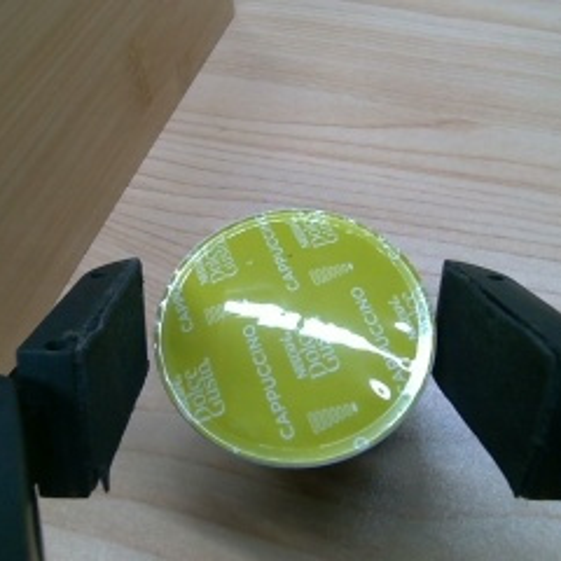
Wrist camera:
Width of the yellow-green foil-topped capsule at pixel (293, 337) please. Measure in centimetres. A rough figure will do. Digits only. 5
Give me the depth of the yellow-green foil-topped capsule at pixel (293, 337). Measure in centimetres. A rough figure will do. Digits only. 9
